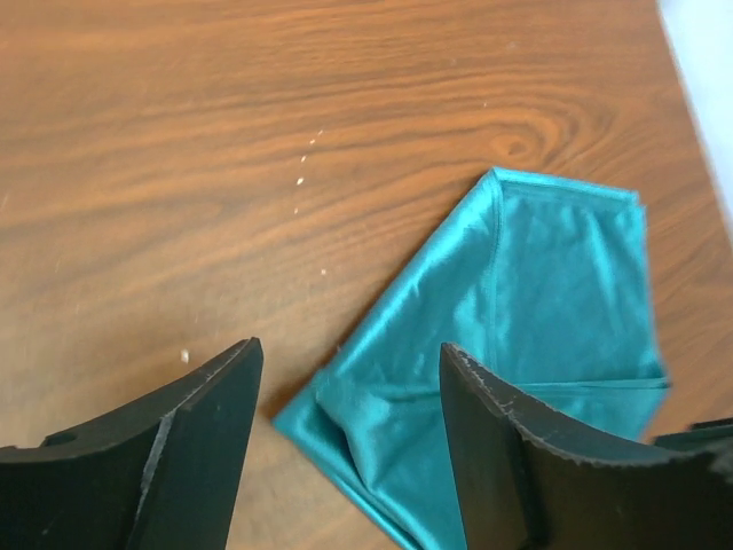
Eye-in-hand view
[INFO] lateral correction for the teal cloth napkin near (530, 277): Right.
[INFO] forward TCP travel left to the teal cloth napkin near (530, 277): 136 mm.
